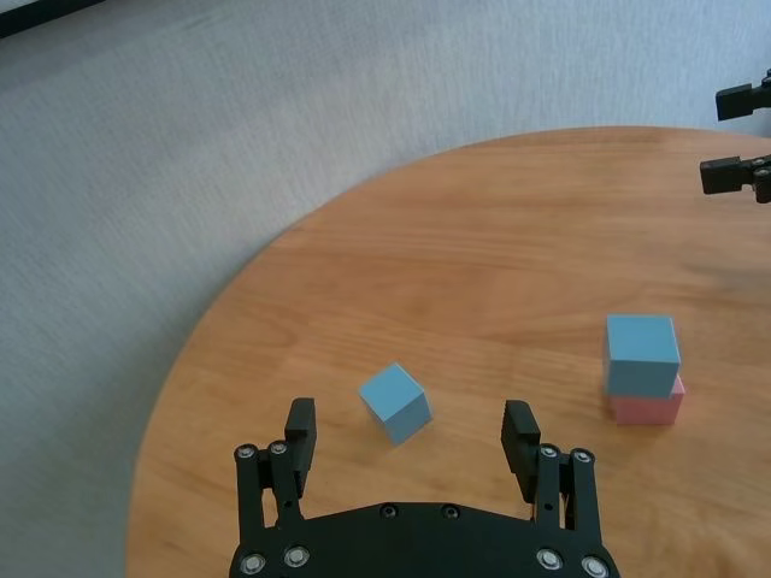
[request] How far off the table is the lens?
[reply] 25.9 cm
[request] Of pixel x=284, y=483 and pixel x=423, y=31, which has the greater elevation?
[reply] pixel x=284, y=483
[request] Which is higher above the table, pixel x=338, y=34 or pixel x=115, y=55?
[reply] pixel x=115, y=55
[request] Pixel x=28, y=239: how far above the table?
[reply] 11.4 cm
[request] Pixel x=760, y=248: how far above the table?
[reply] 0.0 cm
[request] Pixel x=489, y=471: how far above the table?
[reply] 0.0 cm
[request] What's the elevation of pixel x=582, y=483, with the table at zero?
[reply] 12.0 cm
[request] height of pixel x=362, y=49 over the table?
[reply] 12.7 cm
